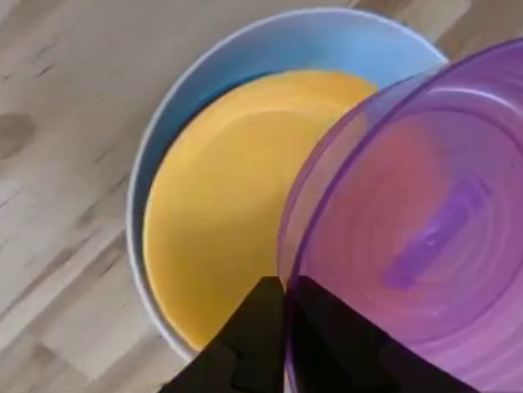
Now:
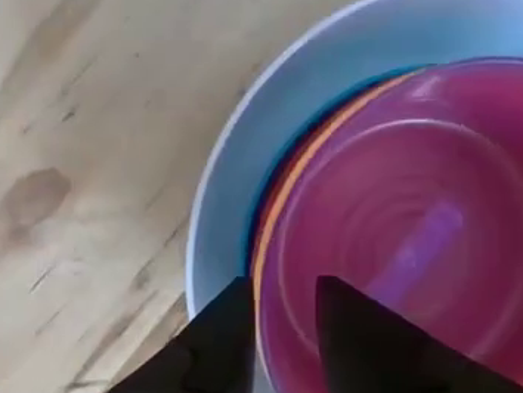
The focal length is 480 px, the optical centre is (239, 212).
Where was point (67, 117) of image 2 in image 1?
[41, 73]
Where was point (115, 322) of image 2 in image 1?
[60, 253]
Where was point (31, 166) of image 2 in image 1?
[4, 110]
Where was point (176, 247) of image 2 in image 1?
[120, 194]
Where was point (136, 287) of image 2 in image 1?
[81, 224]
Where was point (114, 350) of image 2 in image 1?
[56, 277]
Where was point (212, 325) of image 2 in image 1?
on the gripper
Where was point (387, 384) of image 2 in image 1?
on the gripper
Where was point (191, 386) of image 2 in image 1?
on the gripper
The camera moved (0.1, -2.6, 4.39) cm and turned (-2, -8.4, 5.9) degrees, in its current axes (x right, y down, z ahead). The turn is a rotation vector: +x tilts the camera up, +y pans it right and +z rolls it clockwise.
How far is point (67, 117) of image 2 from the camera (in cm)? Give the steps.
In image 1: (41, 73)
Lens distortion: small
Corrected for the turn = (41, 73) rotated by (2, 8.4, -5.9) degrees = (104, 79)
Shift in y = 79 − 117 = -38 px
Pixels from centre = 79 − 212 = -133 px
Depth = (focal length × move down − pixels from centre × move ahead) / shift = (480 × (-2.6) − (-133) × 4.39) / (-38) = (-1248 − (-583.87)) / (-38) = -664.13 / (-38) = 17.5 cm
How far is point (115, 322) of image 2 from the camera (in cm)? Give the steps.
In image 1: (60, 253)
Lens distortion: small
Corrected for the turn = (60, 253) rotated by (2, 8.4, -5.9) degrees = (141, 249)
Shift in y = 249 − 322 = -73 px
Pixels from centre = 249 − 212 = 37 px
Depth = (focal length × move down − pixels from centre × move ahead) / shift = (480 × (-2.6) − 37 × 4.39) / (-73) = (-1248 − 162.43) / (-73) = -1410.43 / (-73) = 19.3 cm
